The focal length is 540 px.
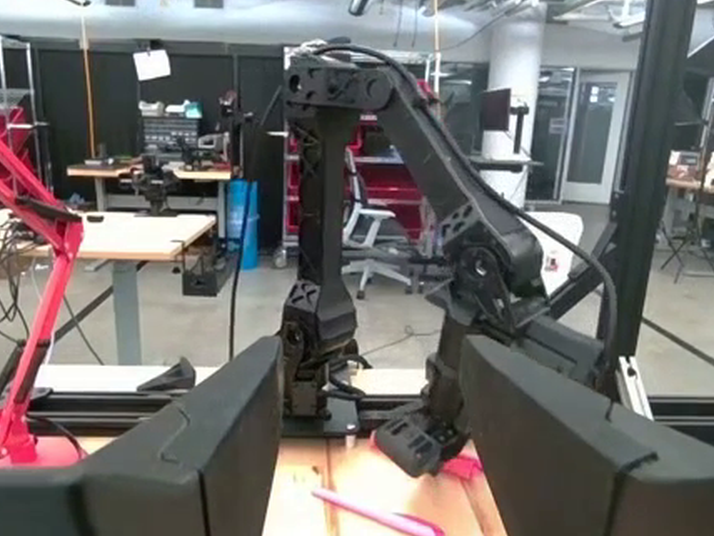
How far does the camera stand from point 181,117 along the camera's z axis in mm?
3970

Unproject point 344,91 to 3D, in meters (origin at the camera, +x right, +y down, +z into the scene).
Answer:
(-0.013, -0.168, 0.514)

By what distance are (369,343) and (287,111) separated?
2600 millimetres

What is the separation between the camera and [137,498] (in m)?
0.04

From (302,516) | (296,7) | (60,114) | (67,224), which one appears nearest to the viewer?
(302,516)

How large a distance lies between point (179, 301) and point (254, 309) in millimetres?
542

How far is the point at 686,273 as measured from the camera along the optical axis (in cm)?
463.2

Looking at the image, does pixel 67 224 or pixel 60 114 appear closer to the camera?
pixel 67 224

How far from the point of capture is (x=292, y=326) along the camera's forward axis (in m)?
0.60

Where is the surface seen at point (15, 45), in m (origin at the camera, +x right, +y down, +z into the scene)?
(-2.617, -1.702, 3.975)

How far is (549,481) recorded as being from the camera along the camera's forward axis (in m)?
0.07

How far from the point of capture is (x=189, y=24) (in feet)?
14.73

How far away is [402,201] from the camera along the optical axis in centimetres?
396.3

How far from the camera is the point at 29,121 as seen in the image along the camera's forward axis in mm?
4000

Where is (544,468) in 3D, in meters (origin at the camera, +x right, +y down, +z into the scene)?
(0.026, 0.028, 0.076)

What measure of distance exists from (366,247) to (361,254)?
9.1 centimetres

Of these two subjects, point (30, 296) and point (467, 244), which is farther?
point (30, 296)

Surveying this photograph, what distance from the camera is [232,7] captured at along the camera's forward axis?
453.5cm

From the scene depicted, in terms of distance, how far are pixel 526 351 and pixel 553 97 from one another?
16.626ft

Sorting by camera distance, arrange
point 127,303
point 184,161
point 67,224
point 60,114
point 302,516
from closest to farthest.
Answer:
point 302,516 → point 67,224 → point 127,303 → point 184,161 → point 60,114

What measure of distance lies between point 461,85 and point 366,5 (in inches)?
42.00

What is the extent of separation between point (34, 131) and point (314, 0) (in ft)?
8.31

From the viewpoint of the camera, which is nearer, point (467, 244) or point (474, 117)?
point (467, 244)
